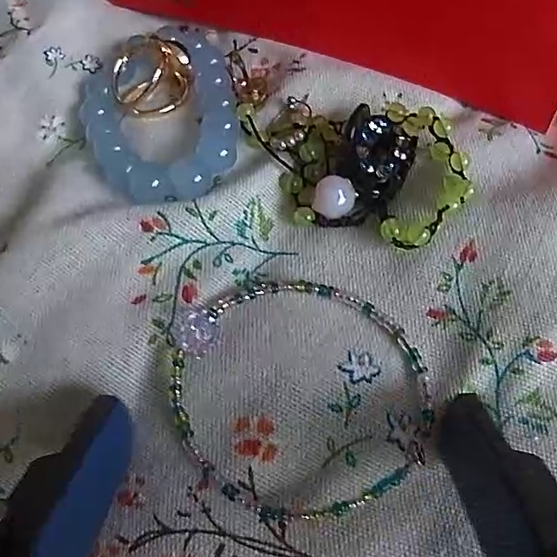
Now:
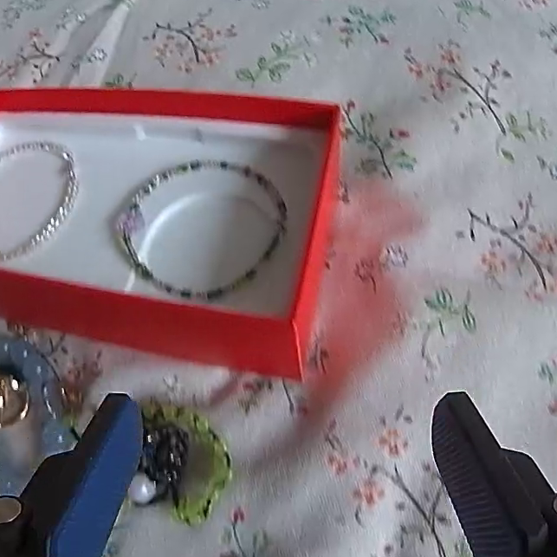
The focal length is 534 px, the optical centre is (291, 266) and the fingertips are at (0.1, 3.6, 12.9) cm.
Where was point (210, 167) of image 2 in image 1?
out of view
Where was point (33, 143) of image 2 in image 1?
out of view
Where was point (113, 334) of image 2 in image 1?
[323, 41]
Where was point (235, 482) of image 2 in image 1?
[472, 204]
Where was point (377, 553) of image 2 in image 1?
out of view
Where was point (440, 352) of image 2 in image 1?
out of view
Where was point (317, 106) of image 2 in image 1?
out of view
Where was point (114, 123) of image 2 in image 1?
out of view
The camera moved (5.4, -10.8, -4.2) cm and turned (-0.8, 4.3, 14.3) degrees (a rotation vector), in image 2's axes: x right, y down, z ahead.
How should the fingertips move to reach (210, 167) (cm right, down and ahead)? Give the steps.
Same point in image 1: out of view, so can't triangulate
Estimated depth ≈ 21.2 cm
Right of the camera = (x − centre x) × depth ÷ focal length = (210 − 291) × 21.2 ÷ 534 = -3.2 cm
Down from the camera = (y − centre y) × depth ÷ focal length = (167 − 266) × 21.2 ÷ 534 = -3.9 cm
From the fingertips = (right, down, depth) − fingertips = (-3.2, -3.9, 21.2) − (0.1, 3.6, 12.9) = (-3.3, -7.5, 8.3) cm
Between the fingers? no
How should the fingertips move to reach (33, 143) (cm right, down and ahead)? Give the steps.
Same point in image 1: out of view, so can't triangulate
Estimated depth ≈ 22.6 cm
Right of the camera ≈ -12.2 cm
Down from the camera ≈ -5.8 cm
From the fingertips = (right, down, depth) − fingertips = (-12.2, -5.8, 22.6) − (0.1, 3.6, 12.9) = (-12.3, -9.4, 9.7) cm
Between the fingers? no
